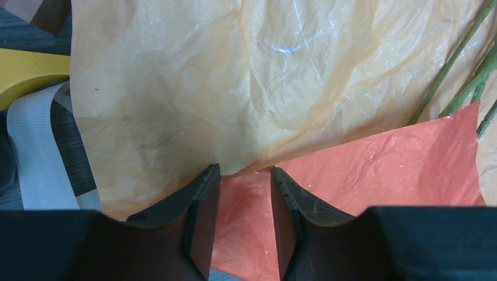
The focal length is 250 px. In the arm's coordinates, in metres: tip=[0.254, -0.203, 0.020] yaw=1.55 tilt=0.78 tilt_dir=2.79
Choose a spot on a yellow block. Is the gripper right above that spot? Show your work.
Yellow block: pixel (30, 68)
Going straight down, the gripper lands at: (243, 172)
Gap right in the image ≈ -0.091 m
Gap up in the image ≈ 0.053 m
Image right, in the arm's axes = (cos(yaw), sin(yaw)) = (cos(1.55), sin(1.55)) = (0.021, 1.000)
Image up, in the arm's axes = (-sin(yaw), cos(yaw)) = (-1.000, 0.021)
Move = gap right × image right + gap up × image up = -0.091 × (0.021, 1.000) + 0.053 × (-1.000, 0.021) = (-0.055, -0.090) m
Target = tip + move = (0.254, -0.203) + (-0.055, -0.090) = (0.199, -0.293) m
Length of the move = √((-0.055)² + (-0.090)²) = 0.105 m
Lined up (within 0.02 m)? 0.105 ≥ 0.02, so no
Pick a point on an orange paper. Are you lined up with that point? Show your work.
Orange paper: pixel (408, 166)
Going straight down, the gripper lands at: (243, 172)
Gap right in the image ≈ 0.112 m
Gap up in the image ≈ -0.002 m
Image right, in the arm's axes = (cos(yaw), sin(yaw)) = (cos(1.55), sin(1.55)) = (0.021, 1.000)
Image up, in the arm's axes = (-sin(yaw), cos(yaw)) = (-1.000, 0.021)
Move = gap right × image right + gap up × image up = 0.112 × (0.021, 1.000) + (-0.002) × (-1.000, 0.021) = (0.004, 0.112) m
Target = tip + move = (0.254, -0.203) + (0.004, 0.112) = (0.258, -0.091) m
Length of the move = √(0.004² + 0.112²) = 0.112 m
Lined up (within 0.02 m)? 0.112 ≥ 0.02, so no
